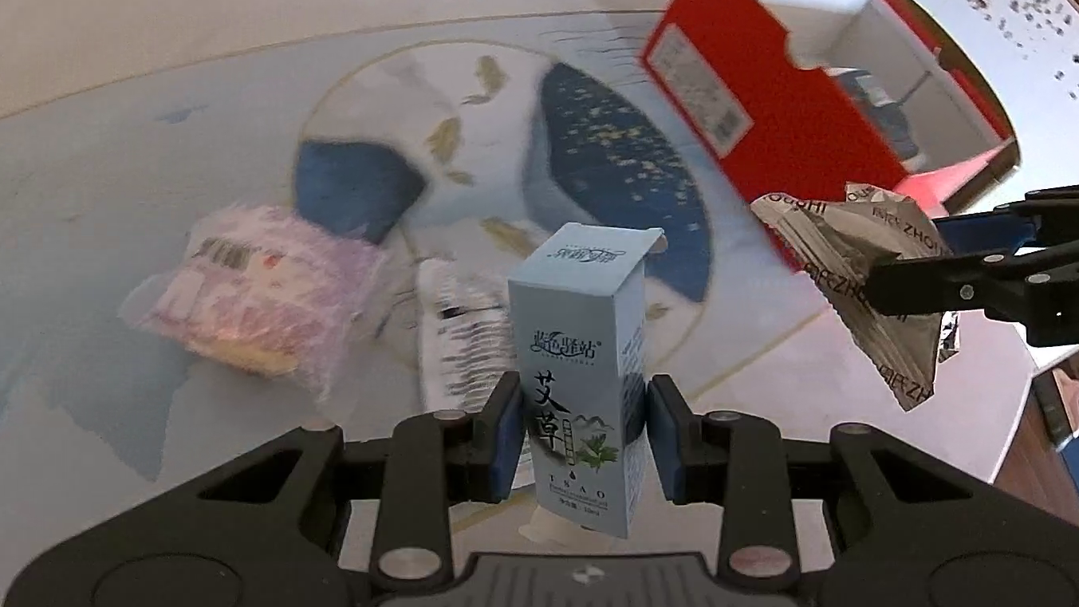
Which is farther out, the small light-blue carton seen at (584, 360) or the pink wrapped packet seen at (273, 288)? The pink wrapped packet.
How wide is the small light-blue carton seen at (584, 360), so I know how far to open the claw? ~28 mm.
